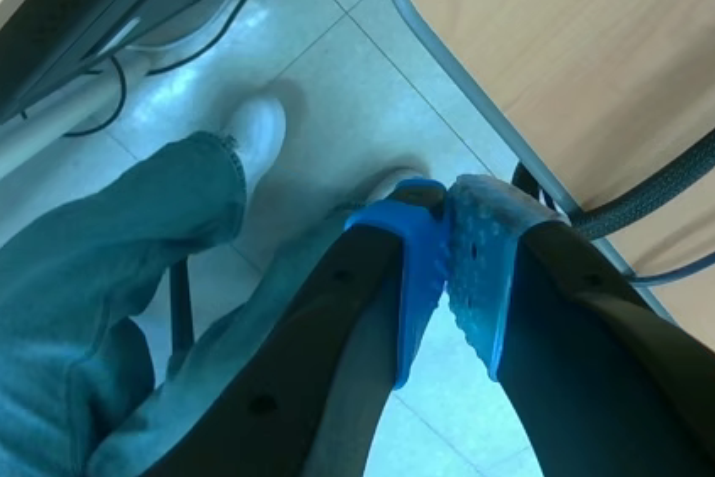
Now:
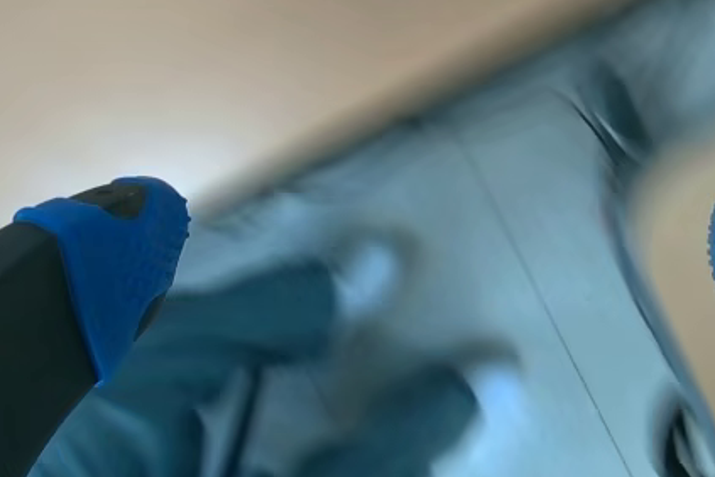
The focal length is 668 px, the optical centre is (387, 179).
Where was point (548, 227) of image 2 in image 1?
hidden
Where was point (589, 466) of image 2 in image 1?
hidden
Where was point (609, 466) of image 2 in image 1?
hidden
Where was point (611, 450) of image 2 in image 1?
hidden
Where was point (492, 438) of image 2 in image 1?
hidden
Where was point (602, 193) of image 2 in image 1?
out of view
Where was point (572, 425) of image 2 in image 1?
hidden
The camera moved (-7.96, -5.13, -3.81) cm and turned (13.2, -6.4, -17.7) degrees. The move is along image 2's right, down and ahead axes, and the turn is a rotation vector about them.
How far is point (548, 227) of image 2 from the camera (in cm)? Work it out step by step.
Match in image 1: hidden, so can't triangulate
Depth ≈ 103.2 cm
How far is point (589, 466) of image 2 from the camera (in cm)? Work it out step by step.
Match in image 1: hidden, so can't triangulate
Depth ≈ 107.1 cm
